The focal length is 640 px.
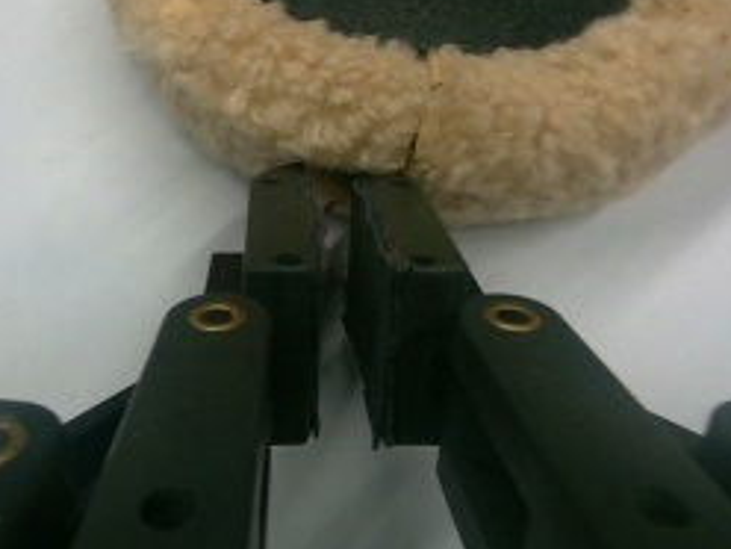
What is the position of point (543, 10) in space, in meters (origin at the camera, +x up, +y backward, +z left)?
(0.044, -0.107, -0.029)

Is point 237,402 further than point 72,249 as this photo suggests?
No

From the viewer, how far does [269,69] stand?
0.315ft

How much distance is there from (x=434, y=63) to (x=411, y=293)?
4.1 centimetres

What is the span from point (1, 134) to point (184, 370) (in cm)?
8.5

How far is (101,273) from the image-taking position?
10.8cm

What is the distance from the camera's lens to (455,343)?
75mm

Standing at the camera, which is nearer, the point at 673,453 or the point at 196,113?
the point at 673,453

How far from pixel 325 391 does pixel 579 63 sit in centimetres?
6.4

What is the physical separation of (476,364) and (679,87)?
0.061 metres

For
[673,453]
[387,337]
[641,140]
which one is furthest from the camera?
[641,140]

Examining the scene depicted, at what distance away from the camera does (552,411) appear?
62mm

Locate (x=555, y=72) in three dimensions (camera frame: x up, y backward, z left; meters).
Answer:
(0.031, -0.100, -0.029)

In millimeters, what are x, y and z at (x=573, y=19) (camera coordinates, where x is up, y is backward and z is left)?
(42, -107, -34)

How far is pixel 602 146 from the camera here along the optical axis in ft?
0.321

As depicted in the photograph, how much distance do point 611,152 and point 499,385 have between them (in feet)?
0.164

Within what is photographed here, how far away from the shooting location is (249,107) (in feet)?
0.321

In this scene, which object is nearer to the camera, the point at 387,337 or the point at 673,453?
the point at 673,453

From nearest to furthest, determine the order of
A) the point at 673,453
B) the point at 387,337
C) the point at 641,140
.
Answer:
the point at 673,453 < the point at 387,337 < the point at 641,140

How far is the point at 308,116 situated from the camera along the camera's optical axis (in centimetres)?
9.7

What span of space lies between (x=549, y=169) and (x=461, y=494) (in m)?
0.049

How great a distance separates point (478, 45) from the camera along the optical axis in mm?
103

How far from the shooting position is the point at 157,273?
10.9 centimetres
